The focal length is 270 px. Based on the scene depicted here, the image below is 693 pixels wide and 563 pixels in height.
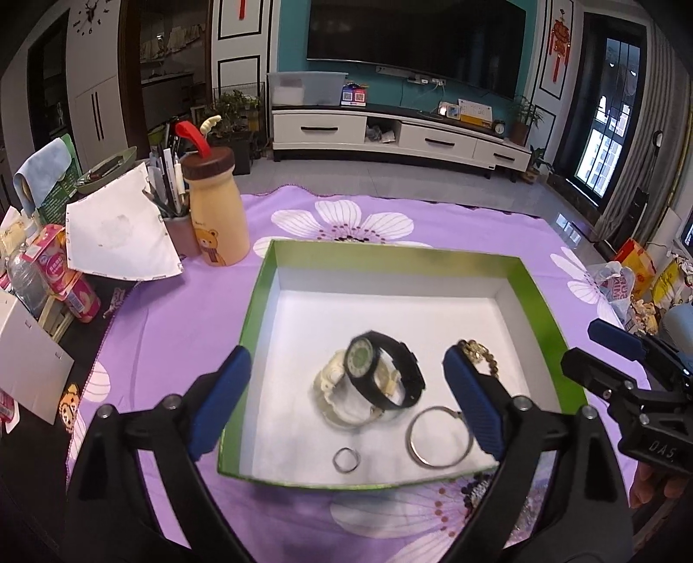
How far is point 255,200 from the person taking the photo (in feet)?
1.393

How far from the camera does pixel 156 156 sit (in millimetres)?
279

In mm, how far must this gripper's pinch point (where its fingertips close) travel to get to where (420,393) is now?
106

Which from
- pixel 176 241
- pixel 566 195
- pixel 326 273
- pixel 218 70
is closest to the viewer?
pixel 326 273

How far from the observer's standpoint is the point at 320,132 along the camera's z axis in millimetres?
1533

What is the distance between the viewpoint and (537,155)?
1847 millimetres

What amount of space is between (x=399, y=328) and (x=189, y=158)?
0.298m

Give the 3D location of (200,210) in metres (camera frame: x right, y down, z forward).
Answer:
(-0.165, -0.073, 0.263)

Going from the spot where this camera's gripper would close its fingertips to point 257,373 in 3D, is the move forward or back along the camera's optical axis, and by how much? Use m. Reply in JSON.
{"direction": "forward", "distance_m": 0.070}

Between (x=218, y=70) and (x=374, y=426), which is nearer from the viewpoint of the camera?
(x=374, y=426)

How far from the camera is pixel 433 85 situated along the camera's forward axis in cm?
156.5

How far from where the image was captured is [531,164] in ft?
6.090

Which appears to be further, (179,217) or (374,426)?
(179,217)

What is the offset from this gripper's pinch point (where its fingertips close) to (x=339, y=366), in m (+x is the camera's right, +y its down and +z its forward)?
(-0.005, 0.034, 0.062)

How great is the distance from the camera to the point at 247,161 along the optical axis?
1.453m

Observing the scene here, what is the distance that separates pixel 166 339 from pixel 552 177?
3231 millimetres

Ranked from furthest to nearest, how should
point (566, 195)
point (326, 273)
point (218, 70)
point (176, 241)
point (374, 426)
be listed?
point (566, 195) → point (218, 70) → point (176, 241) → point (326, 273) → point (374, 426)

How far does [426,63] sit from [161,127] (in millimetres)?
2768

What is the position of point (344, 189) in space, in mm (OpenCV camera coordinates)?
(-9, -482, 1438)

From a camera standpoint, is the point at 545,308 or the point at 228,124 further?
the point at 228,124

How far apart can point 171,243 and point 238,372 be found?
26.2 centimetres

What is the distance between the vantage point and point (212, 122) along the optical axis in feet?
0.840

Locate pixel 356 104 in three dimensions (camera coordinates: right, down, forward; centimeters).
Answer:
(6.9, -112.4, 149.2)

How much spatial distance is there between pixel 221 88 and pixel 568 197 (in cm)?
326.8

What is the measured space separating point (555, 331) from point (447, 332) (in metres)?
0.120

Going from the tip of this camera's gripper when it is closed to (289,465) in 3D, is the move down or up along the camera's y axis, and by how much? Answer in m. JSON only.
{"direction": "down", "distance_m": 0.113}

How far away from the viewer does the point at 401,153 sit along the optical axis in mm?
1678
